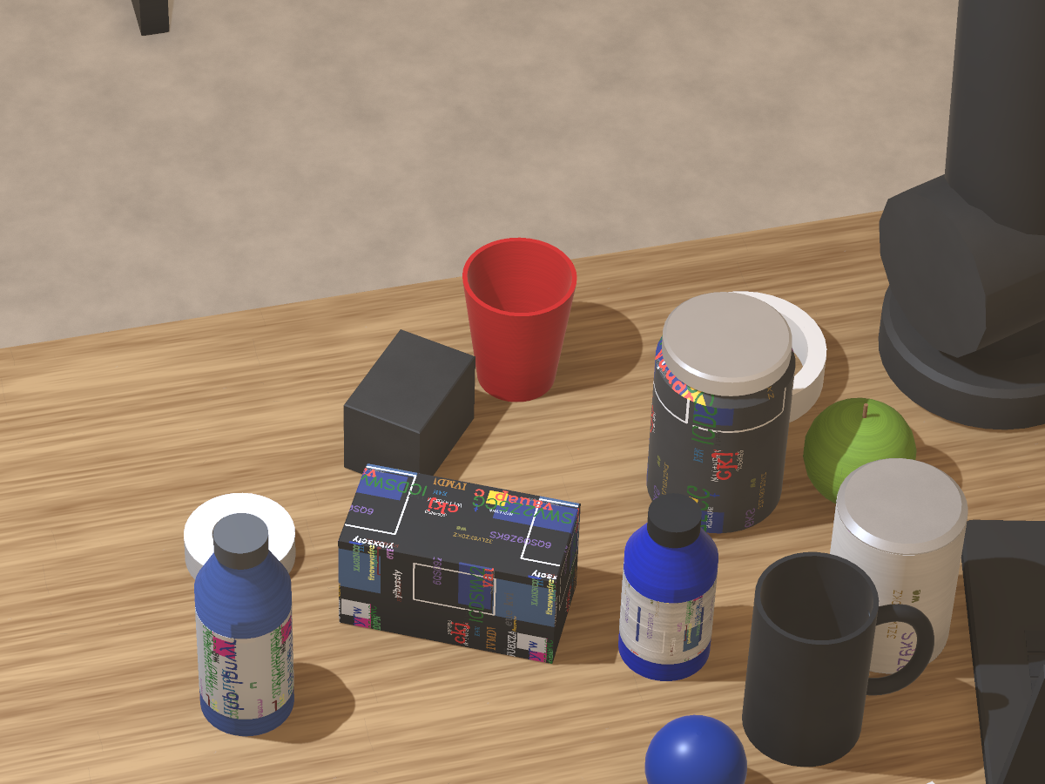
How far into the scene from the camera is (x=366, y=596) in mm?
2160

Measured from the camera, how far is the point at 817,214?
12.634 ft

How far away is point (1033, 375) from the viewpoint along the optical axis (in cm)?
229.2

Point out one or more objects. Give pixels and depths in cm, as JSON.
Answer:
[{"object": "bottle", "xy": [244, 631], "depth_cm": 205.7}]

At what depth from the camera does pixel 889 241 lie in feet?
7.522

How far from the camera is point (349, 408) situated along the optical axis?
223.1 centimetres

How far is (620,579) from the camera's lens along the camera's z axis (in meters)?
2.212

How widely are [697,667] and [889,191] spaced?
1.779 metres

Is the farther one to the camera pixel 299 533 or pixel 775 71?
pixel 775 71

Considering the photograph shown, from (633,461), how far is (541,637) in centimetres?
17.4

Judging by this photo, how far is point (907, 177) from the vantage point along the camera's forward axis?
12.780 ft

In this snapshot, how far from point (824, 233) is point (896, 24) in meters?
1.680

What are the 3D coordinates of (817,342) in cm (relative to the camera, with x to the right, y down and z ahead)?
(18.2, -3.0, 232.3)

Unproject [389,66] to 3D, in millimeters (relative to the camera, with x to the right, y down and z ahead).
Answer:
(-141, -346, 3998)

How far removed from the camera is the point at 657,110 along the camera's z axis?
12.991ft

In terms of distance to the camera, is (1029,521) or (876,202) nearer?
(1029,521)

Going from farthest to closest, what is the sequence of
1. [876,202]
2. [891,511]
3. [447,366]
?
[876,202] > [447,366] > [891,511]

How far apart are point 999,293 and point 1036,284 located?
2.9 cm
